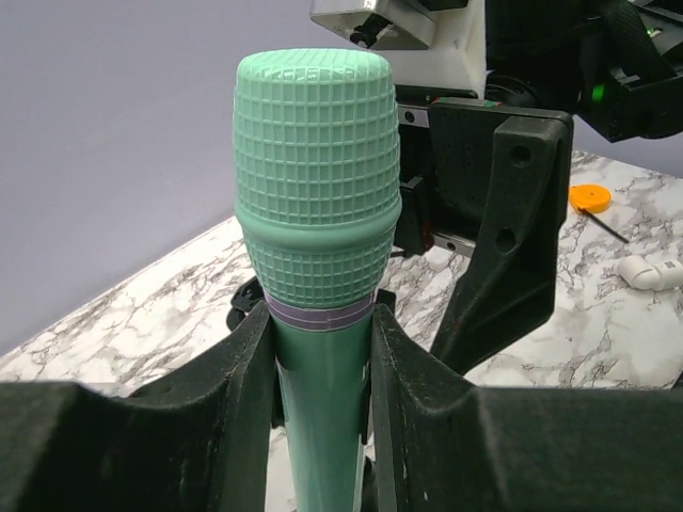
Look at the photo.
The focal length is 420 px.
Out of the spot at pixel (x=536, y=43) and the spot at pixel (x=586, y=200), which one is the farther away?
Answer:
The spot at pixel (x=586, y=200).
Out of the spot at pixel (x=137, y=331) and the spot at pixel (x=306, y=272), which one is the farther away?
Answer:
The spot at pixel (x=137, y=331).
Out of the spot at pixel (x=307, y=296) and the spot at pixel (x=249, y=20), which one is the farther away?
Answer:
The spot at pixel (x=249, y=20).
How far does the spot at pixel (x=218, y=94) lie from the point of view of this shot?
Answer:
713 mm.
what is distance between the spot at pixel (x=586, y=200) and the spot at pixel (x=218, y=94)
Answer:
637 mm.
